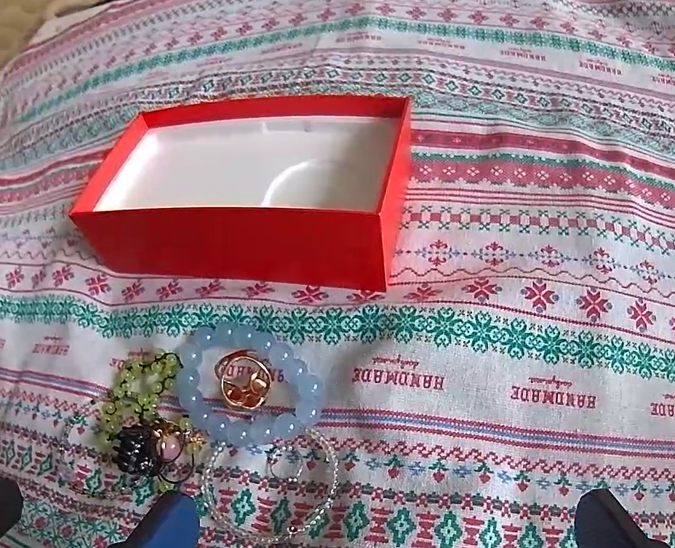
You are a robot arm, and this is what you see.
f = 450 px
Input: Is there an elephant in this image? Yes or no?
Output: no
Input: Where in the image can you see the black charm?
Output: x=135, y=446
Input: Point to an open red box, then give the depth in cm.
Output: x=237, y=238, 22.1 cm
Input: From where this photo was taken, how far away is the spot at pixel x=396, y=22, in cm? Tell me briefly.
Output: 38.1 cm.
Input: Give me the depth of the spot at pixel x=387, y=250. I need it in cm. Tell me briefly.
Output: Close to 21.8 cm.
